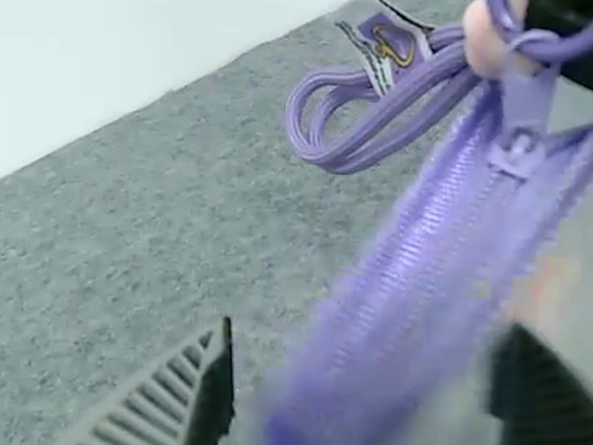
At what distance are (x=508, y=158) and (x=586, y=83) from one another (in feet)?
0.073

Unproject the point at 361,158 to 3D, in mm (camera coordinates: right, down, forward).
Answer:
(16, -16, 161)

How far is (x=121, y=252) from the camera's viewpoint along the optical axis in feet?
1.449

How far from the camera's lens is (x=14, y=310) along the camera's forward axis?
1.361 ft

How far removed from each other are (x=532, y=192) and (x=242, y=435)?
0.800 ft

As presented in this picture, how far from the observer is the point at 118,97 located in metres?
0.569

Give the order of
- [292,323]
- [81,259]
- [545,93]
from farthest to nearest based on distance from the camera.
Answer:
[81,259]
[292,323]
[545,93]

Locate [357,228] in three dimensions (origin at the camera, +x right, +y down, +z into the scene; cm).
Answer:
(4.1, 0.4, 42.6)

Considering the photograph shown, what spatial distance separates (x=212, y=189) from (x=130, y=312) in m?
0.121

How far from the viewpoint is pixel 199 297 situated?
400mm

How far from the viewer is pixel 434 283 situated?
0.416 ft

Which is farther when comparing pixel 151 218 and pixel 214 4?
pixel 214 4

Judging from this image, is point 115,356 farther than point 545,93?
Yes

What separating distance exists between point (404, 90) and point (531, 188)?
3.6 centimetres

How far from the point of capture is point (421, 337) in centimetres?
12.7

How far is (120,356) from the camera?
37.5cm

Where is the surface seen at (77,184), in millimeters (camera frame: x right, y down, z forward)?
(-174, -31, 509)

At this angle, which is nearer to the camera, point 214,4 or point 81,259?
point 81,259

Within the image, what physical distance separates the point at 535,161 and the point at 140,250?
1.162 feet

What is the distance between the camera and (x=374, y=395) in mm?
130

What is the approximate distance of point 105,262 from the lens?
43.7 centimetres

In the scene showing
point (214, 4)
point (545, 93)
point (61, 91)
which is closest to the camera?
point (545, 93)

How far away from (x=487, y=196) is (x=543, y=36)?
0.033 m
